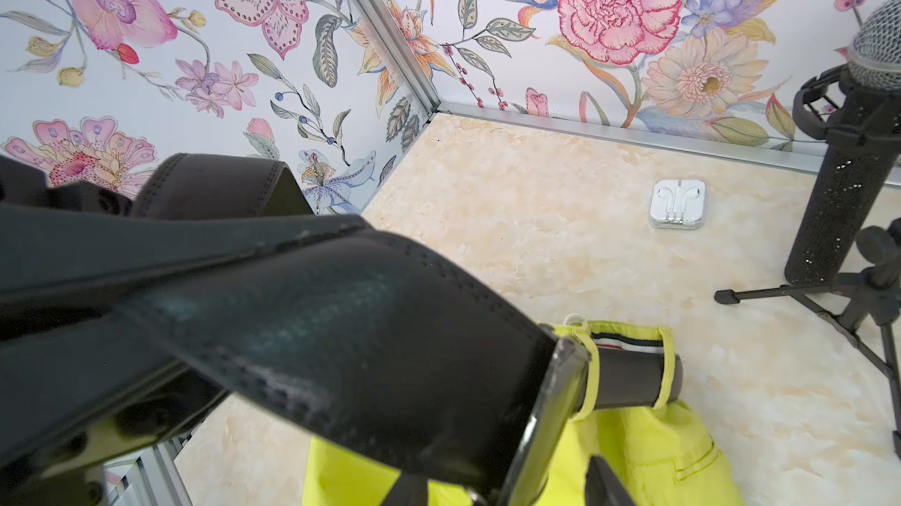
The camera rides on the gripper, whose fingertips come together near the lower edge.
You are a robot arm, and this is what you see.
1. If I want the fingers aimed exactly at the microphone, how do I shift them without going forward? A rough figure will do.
Right: 10 inches and up: 1 inch
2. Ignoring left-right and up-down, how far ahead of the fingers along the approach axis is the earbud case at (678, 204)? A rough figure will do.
15 inches
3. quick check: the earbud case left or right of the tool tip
Right
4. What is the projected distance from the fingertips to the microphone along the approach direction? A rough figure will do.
8 inches
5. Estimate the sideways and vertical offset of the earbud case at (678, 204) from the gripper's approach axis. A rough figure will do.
Right: 8 inches and down: 2 inches
